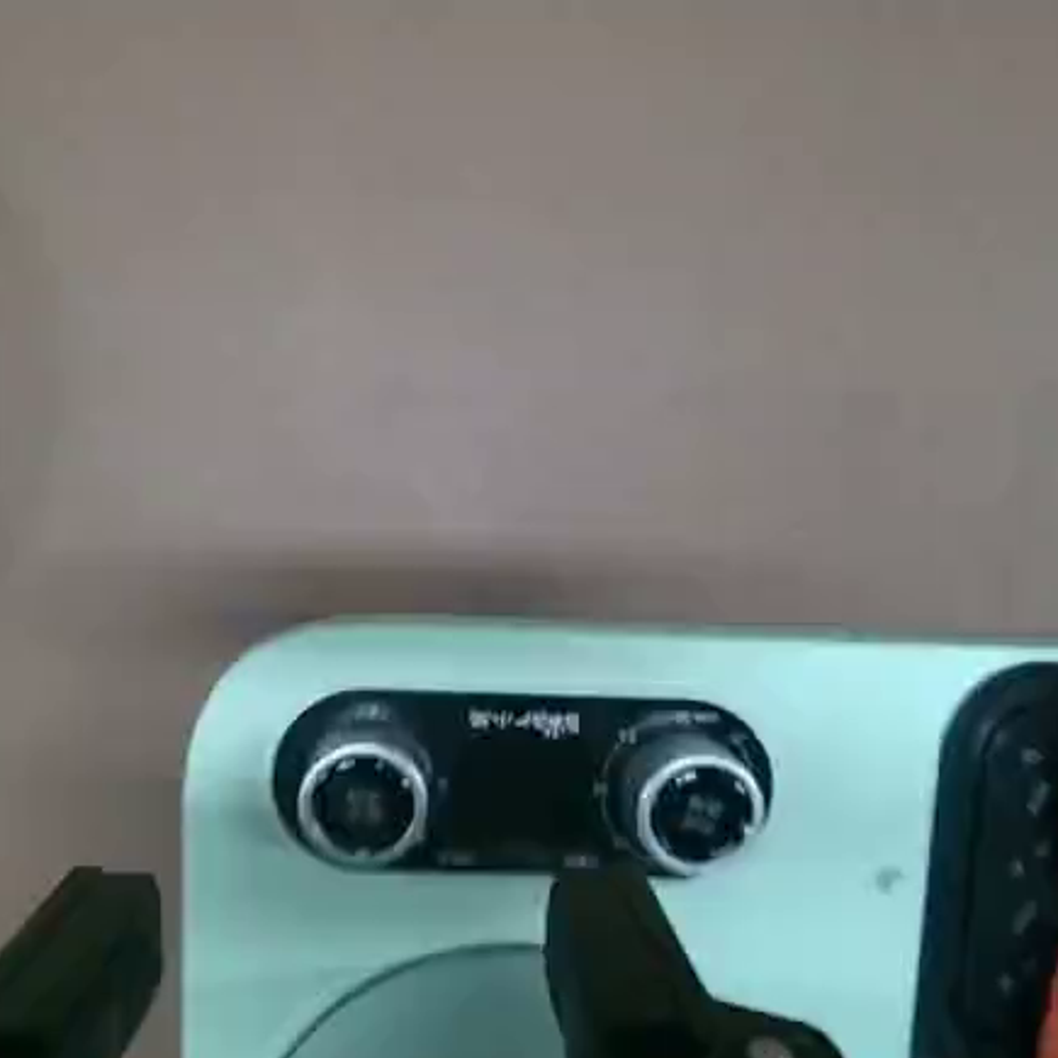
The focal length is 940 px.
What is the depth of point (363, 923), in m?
0.258
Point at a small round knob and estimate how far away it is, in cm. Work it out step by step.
Location: (691, 801)
Edge pixels: (639, 743), (736, 849)
Size in pixels = √((736 − 639)² + (849 − 743)²) = 144 px
Actual size ≈ 3.5 cm
Depth = focal length × actual size / size in pixels = 940 × 3.5 / 144 = 22.8 cm
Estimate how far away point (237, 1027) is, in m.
0.261
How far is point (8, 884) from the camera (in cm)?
31.0
